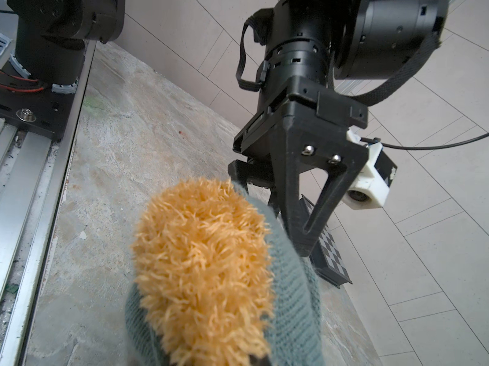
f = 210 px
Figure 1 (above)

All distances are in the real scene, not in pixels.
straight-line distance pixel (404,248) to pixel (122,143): 0.73m
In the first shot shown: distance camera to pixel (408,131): 0.69m
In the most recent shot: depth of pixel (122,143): 0.31m
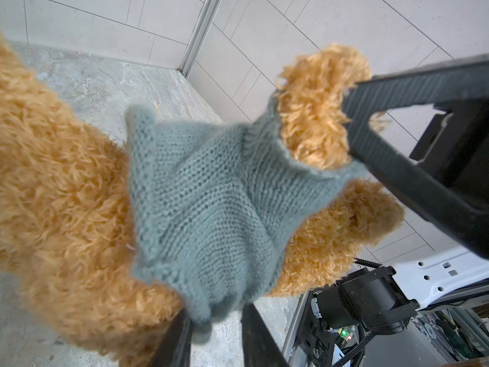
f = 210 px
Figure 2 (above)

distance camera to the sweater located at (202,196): 0.08m
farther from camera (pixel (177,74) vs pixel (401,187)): Pixel (177,74)
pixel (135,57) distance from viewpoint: 0.60m
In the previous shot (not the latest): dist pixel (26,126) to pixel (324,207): 0.31m
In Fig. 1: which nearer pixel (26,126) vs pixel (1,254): Pixel (1,254)
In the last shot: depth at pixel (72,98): 0.36m
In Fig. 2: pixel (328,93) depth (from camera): 0.07m
